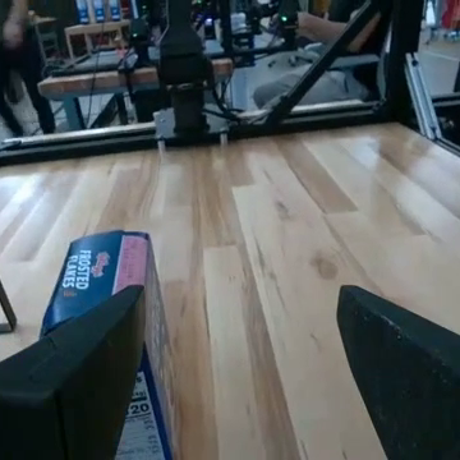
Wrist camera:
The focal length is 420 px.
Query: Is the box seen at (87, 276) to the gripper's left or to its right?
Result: Left
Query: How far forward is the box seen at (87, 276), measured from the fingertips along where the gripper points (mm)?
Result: 59 mm
